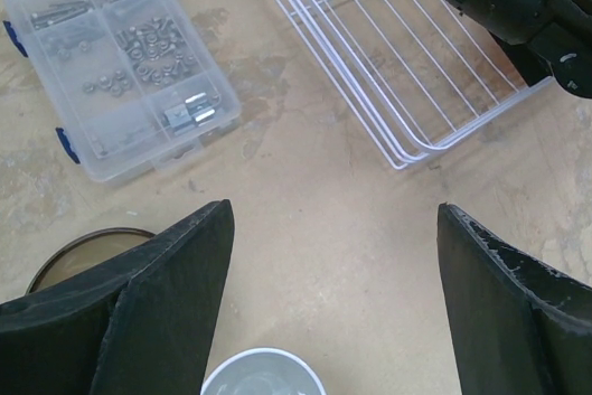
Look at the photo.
**quick depth q: does the brown bowl at (102, 244) need to go farther from the cam or closer to the cam to get to the dish rack at (425, 78)?**
farther

**If you use the brown bowl at (102, 244) as a reference, is the dish rack at (425, 78) on the left or the right in the photo?**
right

**To put the dish rack at (425, 78) at the brown bowl at (102, 244), which way in the frame must it move? Answer with up or down.**
down

